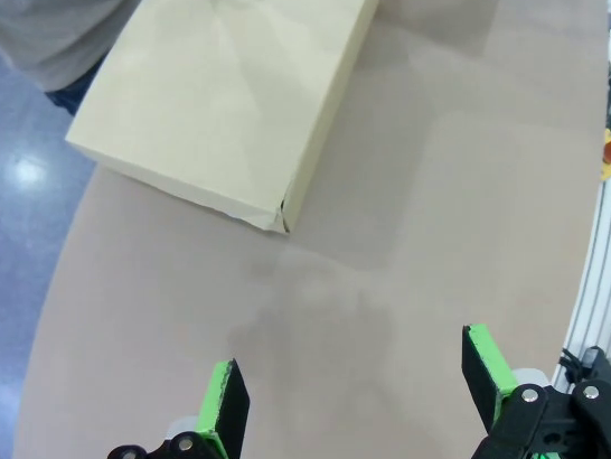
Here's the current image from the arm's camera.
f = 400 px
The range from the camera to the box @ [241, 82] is 32.3 centimeters.
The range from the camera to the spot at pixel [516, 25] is 46.4 centimeters.
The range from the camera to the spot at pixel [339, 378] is 39.9 centimeters.
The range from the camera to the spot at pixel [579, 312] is 51.2 centimeters.
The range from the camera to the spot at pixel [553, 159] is 43.4 centimeters.
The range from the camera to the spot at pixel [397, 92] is 44.6 centimeters.
